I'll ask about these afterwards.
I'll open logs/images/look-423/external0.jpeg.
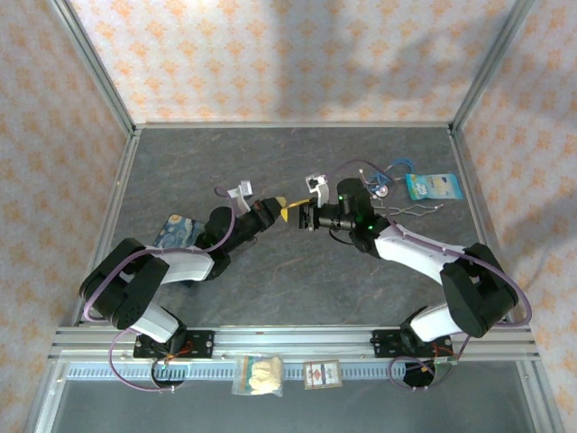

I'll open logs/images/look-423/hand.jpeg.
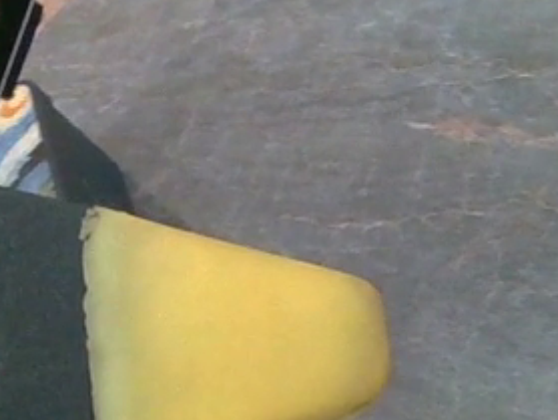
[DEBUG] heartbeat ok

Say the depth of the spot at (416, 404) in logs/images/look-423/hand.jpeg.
Roughly 11 inches.
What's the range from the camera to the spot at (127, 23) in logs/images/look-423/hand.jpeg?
Looks like 21 inches.
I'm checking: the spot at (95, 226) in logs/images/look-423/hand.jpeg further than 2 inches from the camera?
yes
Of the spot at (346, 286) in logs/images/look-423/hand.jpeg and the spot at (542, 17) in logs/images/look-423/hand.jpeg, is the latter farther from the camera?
yes
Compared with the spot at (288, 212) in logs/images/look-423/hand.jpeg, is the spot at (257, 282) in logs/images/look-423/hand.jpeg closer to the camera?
yes
